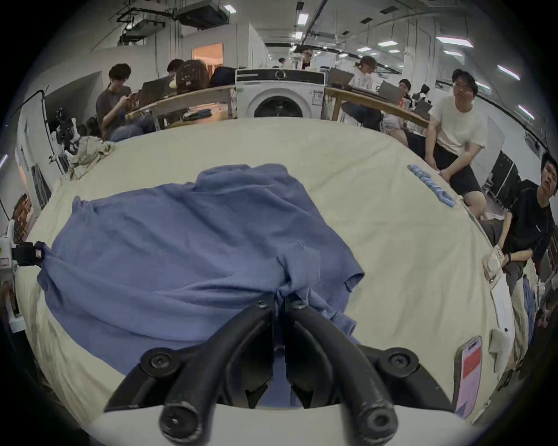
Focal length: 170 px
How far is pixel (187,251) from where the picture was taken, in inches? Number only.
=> 6.9
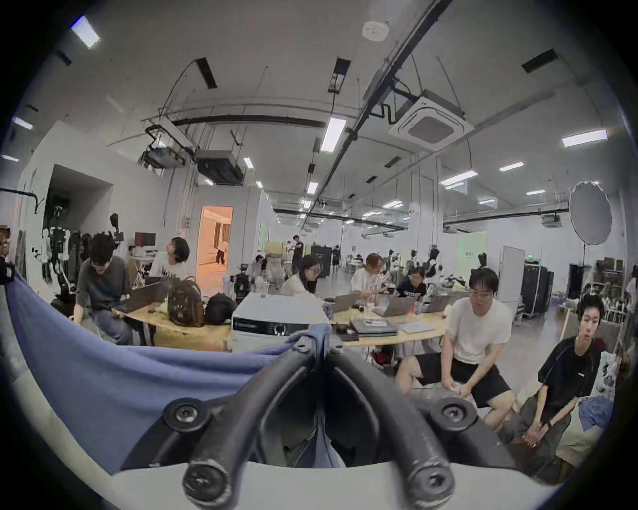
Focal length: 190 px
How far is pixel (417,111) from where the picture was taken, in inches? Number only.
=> 72.4
